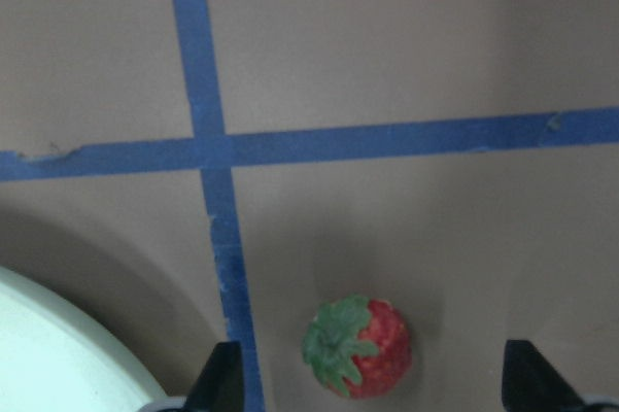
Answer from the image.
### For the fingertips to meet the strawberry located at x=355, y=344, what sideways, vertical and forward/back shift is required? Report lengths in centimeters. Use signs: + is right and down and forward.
[-0.6, -1.6, -2.2]

